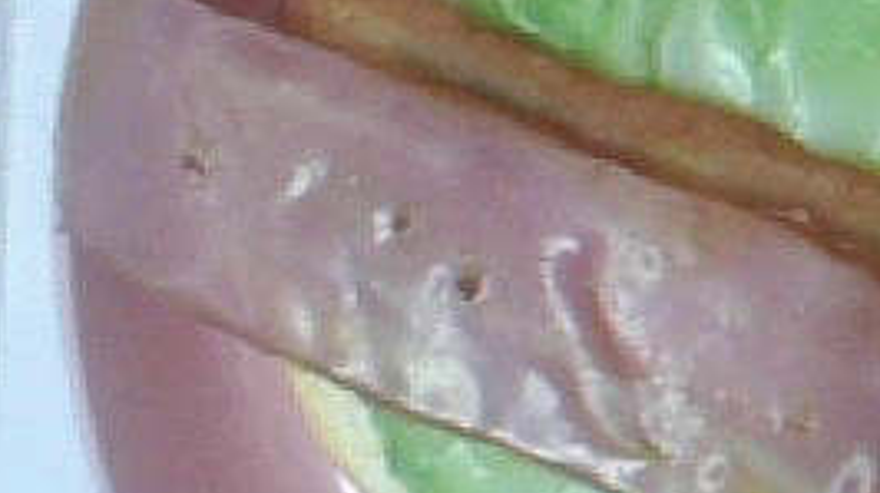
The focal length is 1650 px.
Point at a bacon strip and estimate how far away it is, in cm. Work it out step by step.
Location: (375, 226)
Edges: (413, 411), (538, 131)
Span in pixels = √((538 − 413)² + (411 − 131)²) = 307 px
True span ≈ 4.0 cm
Distance = focal length × true span ÷ span in pixels = 1650 × 4.0 ÷ 307 = 21.5 cm
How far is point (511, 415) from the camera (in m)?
0.209
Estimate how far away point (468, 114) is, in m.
0.205
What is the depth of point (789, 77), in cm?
19.1
